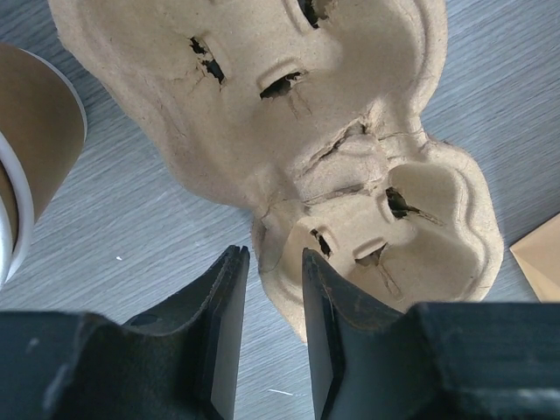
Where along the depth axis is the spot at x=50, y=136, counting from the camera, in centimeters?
I'd say 12.2 cm.
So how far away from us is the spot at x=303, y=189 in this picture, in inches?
It's 5.0 in away.
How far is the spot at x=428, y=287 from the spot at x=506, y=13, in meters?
About 0.151 m, straight-line.
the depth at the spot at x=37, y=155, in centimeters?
About 10.8 cm.
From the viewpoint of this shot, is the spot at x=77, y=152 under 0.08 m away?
nope
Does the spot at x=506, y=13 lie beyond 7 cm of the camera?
yep
